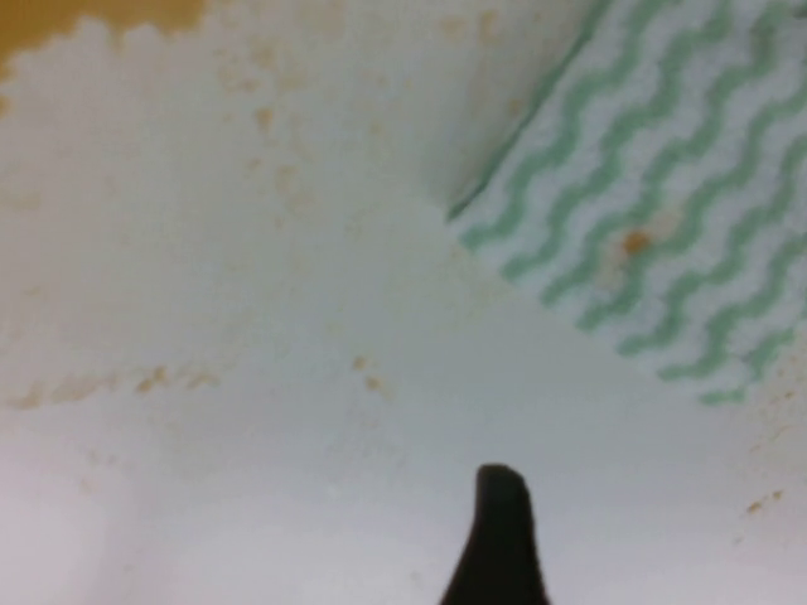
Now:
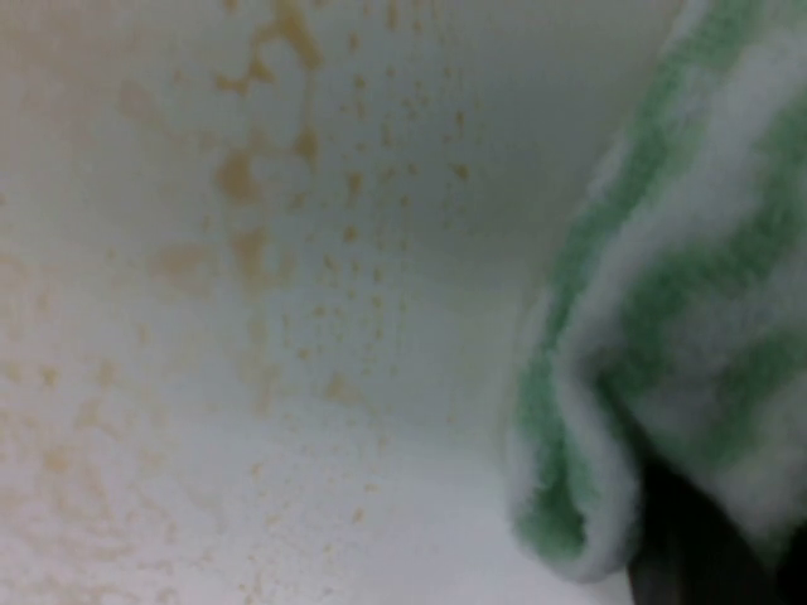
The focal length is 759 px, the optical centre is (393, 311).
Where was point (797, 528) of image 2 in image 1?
on the gripper
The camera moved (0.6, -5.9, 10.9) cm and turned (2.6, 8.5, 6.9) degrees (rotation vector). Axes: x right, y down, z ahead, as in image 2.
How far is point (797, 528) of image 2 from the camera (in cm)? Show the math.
In image 1: it moves with the camera, so can't triangulate
Depth ≈ 9.4 cm
